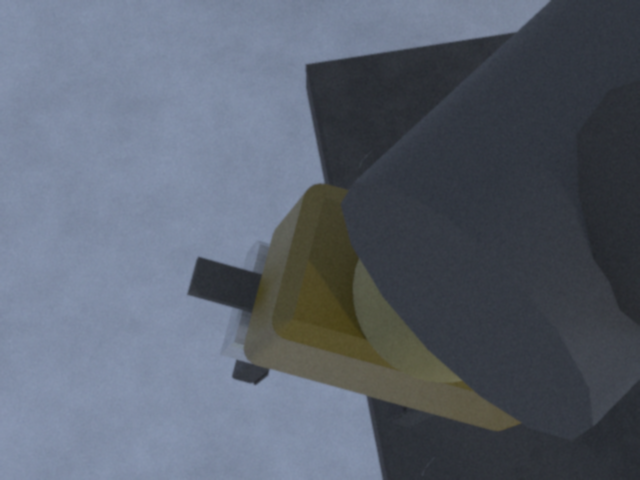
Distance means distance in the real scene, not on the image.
The Euclidean distance from the spot at [576, 162] to the spot at [322, 429] measures 62.2 inches.
The camera sees the spot at [442, 372] at a depth of 20.0 inches.
The spot at [73, 18] sits deeper in the scene than the spot at [590, 12], by 68.0 inches.
